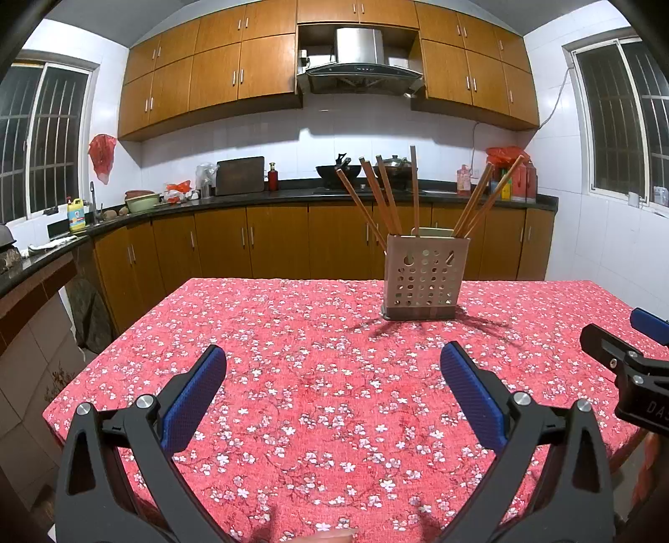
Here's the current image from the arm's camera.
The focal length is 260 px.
Give me the depth of the surface at [468, 265].
Approximately 1.61 m.

distance camera the surface at [429, 66]
Approximately 1.33 m.

Find the depth of the surface at [376, 480].
Approximately 0.16 m.

Distance of the surface at [312, 160] from the lens?
Approximately 1.91 m.

Identify whichever of the surface at [431, 107] and the surface at [318, 375] lies farther from the camera.
The surface at [431, 107].

Is the surface at [273, 488] nearer than 0.09 m to the camera or not? (yes/no)
No.

Let me check the distance from the surface at [376, 480] to the surface at [273, 488].
Approximately 0.09 m.

